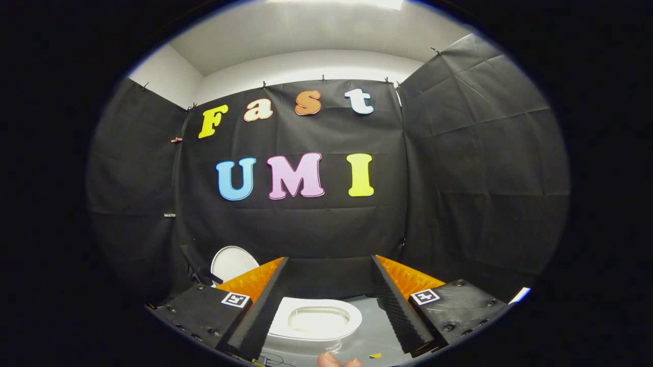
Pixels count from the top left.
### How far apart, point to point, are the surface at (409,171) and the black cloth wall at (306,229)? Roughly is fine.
825 mm

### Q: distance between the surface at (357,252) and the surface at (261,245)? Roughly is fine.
678 mm

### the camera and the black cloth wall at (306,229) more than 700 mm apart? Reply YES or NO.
YES

